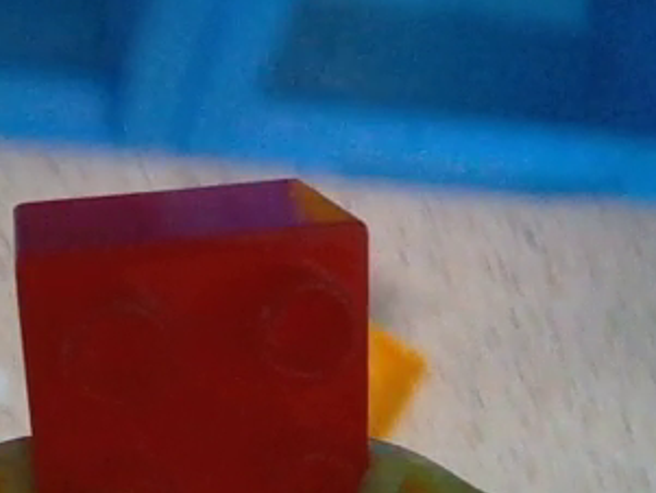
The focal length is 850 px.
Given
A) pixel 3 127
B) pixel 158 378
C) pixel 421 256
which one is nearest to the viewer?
pixel 158 378

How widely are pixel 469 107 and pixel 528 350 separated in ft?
0.255

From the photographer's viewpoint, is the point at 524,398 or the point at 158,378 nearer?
the point at 158,378

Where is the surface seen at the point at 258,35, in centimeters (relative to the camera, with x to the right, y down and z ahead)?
(-1.3, -3.8, 15.1)

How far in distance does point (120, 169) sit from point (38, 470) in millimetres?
166

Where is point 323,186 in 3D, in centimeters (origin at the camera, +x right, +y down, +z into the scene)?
(-0.2, -1.8, 25.2)

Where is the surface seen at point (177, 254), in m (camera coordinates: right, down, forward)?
(-0.013, 0.001, 0.074)

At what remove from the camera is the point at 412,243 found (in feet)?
0.868

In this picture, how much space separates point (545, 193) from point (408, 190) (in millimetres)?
48

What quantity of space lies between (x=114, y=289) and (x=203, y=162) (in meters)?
0.170

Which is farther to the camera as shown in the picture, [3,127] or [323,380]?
[3,127]

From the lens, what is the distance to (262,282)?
77 millimetres

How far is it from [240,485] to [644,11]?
22.3 cm

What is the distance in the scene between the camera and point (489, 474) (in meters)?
0.277

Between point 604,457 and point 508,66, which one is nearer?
point 508,66

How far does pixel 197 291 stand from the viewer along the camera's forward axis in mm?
75

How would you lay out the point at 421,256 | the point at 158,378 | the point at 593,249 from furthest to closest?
the point at 593,249, the point at 421,256, the point at 158,378

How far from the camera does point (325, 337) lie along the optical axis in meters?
0.078

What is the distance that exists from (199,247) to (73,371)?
0.016 metres

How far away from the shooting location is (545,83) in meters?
0.274

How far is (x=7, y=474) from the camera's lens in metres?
0.080

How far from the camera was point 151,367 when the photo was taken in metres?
0.074

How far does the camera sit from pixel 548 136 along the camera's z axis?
0.704ft
